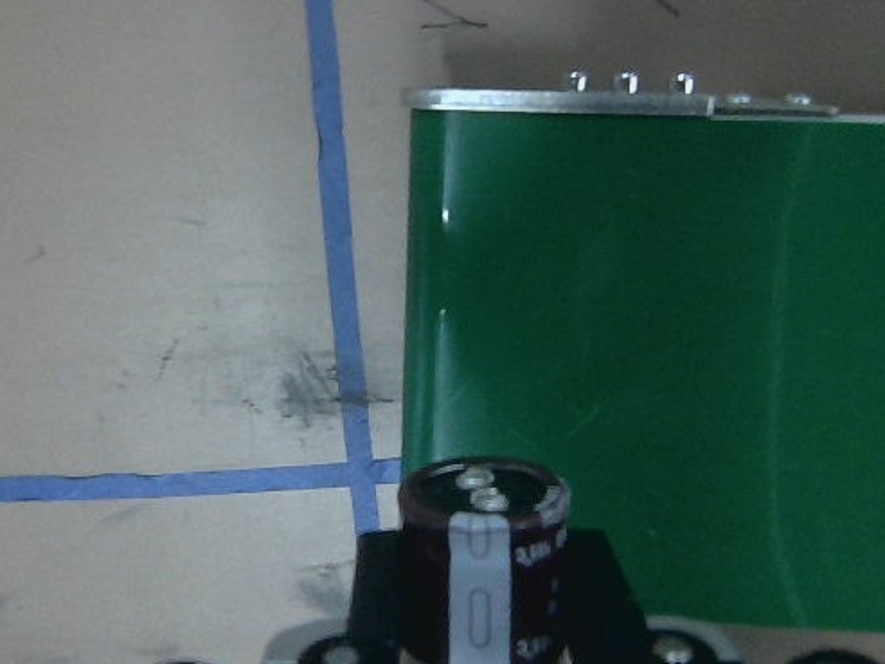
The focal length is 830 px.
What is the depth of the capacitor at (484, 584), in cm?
14.0
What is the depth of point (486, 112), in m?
0.218
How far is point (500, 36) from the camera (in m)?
0.287
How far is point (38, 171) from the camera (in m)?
0.307
